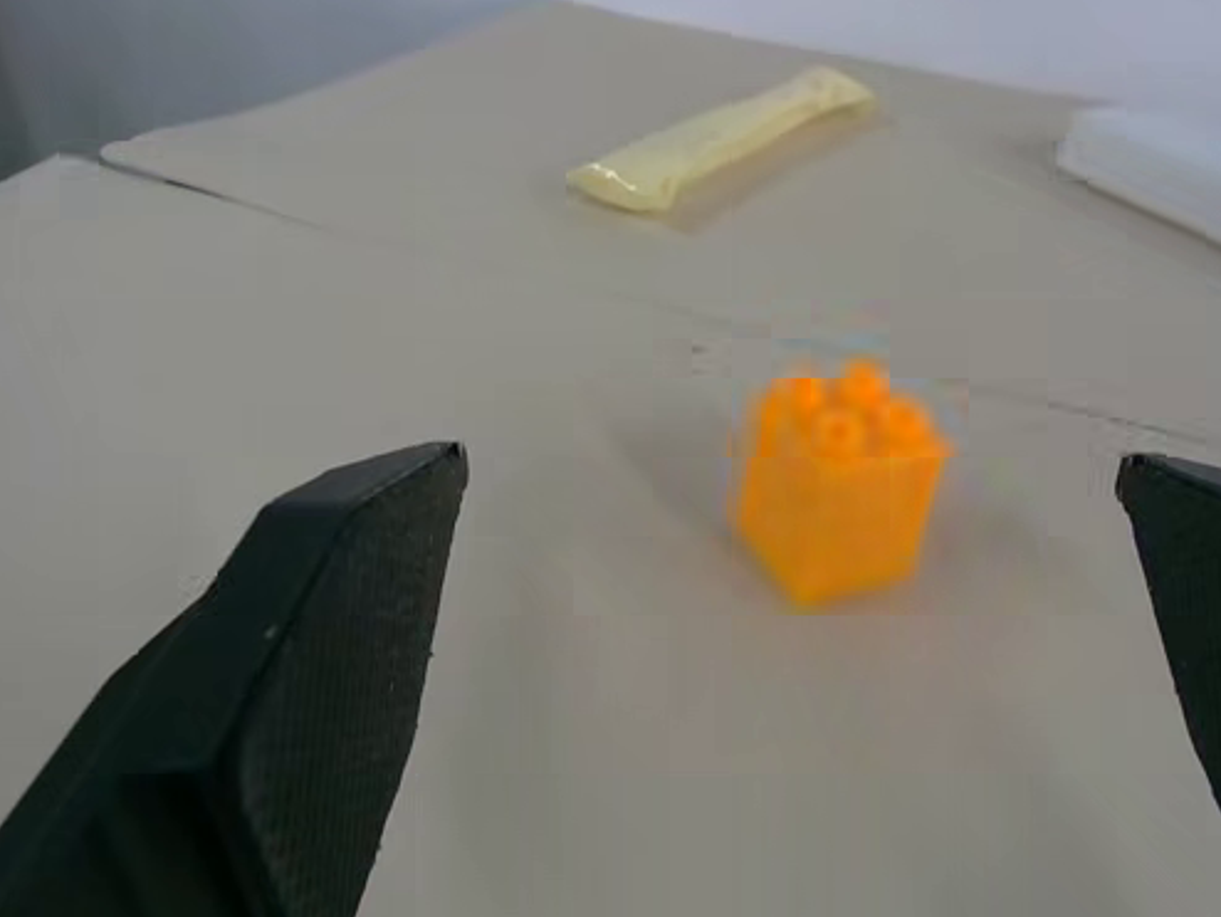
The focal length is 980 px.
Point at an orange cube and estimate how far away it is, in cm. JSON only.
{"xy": [834, 502], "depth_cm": 20.0}
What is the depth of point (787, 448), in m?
0.21
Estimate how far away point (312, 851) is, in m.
0.07
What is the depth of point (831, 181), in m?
0.44
